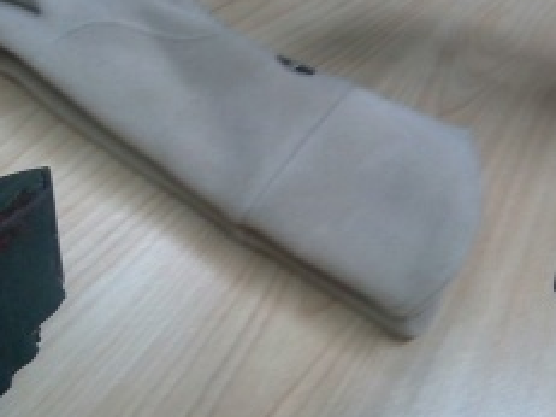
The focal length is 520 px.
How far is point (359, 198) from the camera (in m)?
0.16
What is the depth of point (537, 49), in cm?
29.6
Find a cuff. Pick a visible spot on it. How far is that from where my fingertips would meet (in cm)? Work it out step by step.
Where the fingertips would meet: pixel (304, 208), depth ≈ 11.4 cm
Cuff: pixel (376, 210), depth ≈ 15.6 cm
Ahead = object depth − fingertip depth = 15.6 − 11.4 = 4.2 cm
Right of the fingertips ≈ 2.5 cm
Down from the fingertips ≈ 0.4 cm
Total distance = √(ahead² + right² + down²) = √(4.2² + 2.5² + 0.4²) = 4.9 cm
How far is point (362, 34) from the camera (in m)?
0.28
